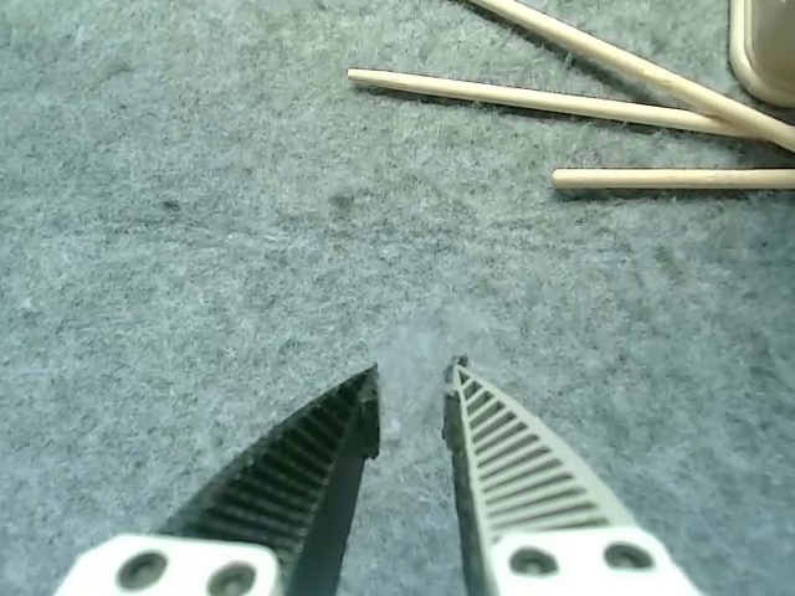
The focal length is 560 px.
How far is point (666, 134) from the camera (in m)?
0.177
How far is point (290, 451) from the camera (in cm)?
10.4
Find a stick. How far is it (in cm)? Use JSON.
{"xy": [426, 86], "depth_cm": 19.0}
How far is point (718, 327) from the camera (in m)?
0.159
